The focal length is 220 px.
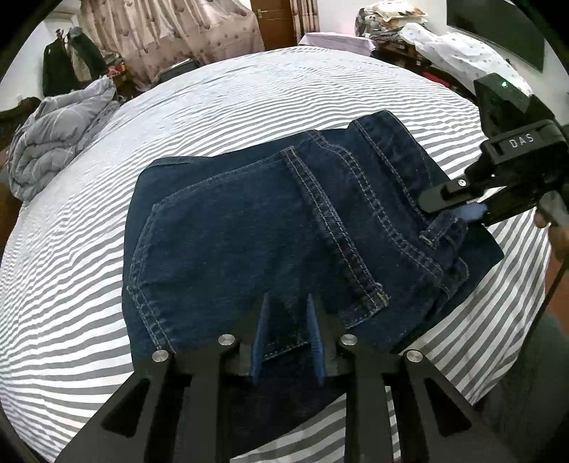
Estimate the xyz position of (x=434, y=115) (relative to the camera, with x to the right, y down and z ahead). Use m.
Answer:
(0.307, -0.257, 0.315)

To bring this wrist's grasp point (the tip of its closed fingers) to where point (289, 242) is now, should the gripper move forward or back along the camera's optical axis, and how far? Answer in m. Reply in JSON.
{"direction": "forward", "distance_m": 0.036}

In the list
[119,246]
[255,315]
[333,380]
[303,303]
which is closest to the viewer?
[333,380]

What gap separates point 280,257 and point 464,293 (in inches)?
6.38

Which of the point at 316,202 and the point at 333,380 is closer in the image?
the point at 333,380

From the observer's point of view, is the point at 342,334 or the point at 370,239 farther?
the point at 370,239

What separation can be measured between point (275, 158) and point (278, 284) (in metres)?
0.133

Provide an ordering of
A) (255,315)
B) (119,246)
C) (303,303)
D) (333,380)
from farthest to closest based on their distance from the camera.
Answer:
1. (119,246)
2. (303,303)
3. (255,315)
4. (333,380)

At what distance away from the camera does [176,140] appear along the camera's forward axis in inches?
13.90

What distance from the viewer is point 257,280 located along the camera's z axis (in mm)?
152

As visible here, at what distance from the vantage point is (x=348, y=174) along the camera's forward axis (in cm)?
19.1

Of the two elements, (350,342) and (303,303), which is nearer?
(350,342)

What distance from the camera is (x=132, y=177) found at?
1.008 ft

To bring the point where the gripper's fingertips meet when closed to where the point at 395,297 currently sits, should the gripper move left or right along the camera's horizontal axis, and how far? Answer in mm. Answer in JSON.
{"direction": "right", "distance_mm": 83}

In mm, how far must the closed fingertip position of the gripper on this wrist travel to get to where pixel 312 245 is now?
51

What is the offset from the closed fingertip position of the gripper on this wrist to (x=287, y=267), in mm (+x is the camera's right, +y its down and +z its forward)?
(3, -16, 26)

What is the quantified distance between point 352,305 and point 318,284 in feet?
0.095

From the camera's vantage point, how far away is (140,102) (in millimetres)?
698

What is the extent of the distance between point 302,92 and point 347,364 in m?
0.502

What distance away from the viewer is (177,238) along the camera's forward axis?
0.169 metres

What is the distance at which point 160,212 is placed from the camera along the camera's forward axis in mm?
181

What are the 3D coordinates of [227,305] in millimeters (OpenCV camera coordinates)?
(-38, 43, 141)

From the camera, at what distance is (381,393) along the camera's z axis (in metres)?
0.050

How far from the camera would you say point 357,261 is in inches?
6.18

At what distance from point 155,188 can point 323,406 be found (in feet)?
0.858

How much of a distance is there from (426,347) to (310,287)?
10.6 cm

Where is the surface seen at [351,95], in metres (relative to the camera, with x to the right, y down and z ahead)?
(0.145, -0.311, 0.378)
